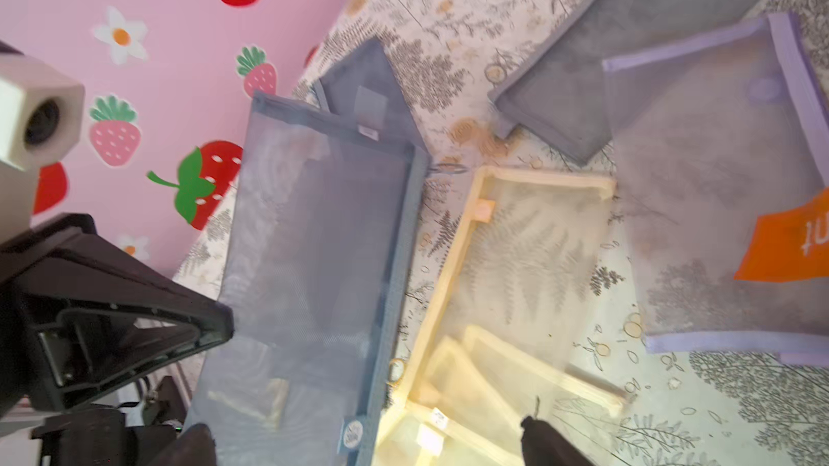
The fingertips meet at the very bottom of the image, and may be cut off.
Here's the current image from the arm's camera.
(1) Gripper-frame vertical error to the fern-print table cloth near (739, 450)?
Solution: Down by 0.104 m
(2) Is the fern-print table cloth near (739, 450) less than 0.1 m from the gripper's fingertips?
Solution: No
